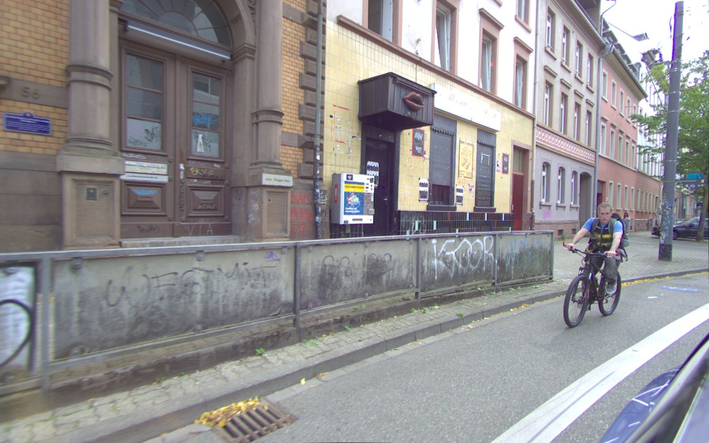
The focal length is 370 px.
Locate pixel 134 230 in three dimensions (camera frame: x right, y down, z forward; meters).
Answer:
(-3.41, 0.21, 5.80)

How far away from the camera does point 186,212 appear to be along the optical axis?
634cm

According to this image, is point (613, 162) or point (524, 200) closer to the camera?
point (524, 200)

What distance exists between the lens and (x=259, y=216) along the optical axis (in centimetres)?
631

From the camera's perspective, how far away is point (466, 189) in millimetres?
11821

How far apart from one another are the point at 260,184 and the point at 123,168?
208cm

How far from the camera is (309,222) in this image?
23.7 feet

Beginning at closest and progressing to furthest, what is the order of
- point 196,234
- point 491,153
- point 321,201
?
1. point 196,234
2. point 321,201
3. point 491,153

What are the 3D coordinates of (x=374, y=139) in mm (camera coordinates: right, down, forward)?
(605, -1833, 8997)

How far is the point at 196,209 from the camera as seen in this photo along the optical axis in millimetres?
6470

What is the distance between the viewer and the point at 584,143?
20.1m

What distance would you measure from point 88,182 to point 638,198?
38.7 m

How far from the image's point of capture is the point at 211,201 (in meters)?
6.60

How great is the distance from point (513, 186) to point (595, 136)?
39.0 feet

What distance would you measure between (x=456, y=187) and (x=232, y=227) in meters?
7.13

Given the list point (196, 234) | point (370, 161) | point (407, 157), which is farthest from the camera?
point (407, 157)

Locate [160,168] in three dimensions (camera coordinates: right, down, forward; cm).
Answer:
(-312, -78, 604)

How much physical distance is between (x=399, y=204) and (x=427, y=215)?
1.17 m

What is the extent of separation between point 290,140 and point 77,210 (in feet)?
12.1

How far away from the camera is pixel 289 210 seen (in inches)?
272

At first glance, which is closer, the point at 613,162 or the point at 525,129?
the point at 525,129

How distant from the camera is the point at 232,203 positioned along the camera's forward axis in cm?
690
